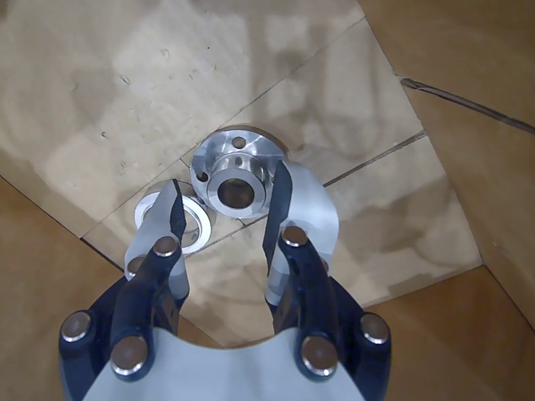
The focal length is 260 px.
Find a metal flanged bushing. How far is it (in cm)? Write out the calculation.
Location: (233, 166)
Opposite edges: (220, 212), (248, 128)
Size in pixels = √((248 - 220)² + (212 - 128)²) = 89 px
Physical size ≈ 4.8 cm
Depth = focal length × physical size / size in pixels = 260 × 4.8 / 89 = 14.0 cm
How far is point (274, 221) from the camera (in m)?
0.104
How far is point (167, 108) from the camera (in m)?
0.134
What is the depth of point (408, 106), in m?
0.121
